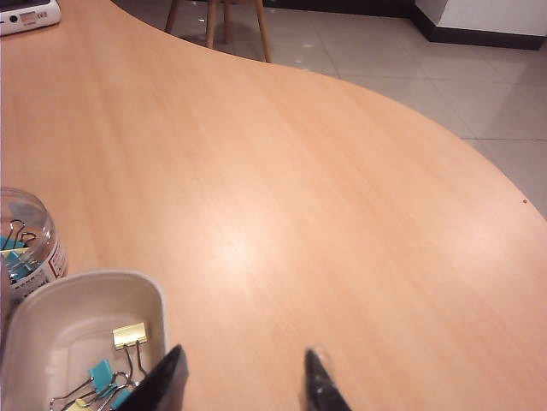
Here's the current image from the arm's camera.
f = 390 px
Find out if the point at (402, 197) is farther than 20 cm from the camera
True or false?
True.
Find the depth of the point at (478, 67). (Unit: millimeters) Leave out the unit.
2708
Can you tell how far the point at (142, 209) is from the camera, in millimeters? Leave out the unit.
449
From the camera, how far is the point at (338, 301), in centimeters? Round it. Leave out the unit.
40
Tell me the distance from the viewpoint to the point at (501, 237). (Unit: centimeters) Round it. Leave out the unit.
51
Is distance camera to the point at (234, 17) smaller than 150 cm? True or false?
False.
